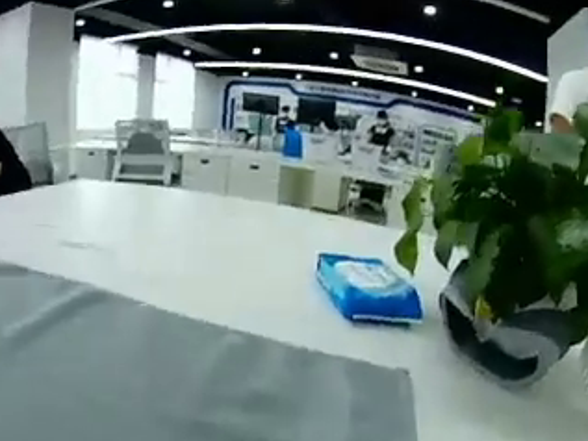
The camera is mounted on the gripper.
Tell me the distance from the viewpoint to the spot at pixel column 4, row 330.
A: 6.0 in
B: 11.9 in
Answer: B: 11.9 in
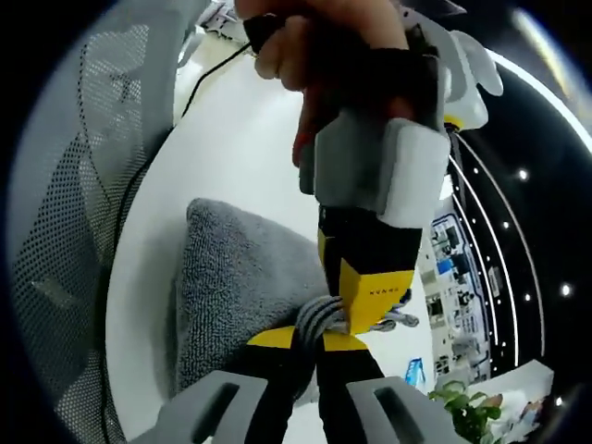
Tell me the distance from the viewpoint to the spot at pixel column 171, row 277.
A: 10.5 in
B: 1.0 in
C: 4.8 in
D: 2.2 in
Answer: C: 4.8 in
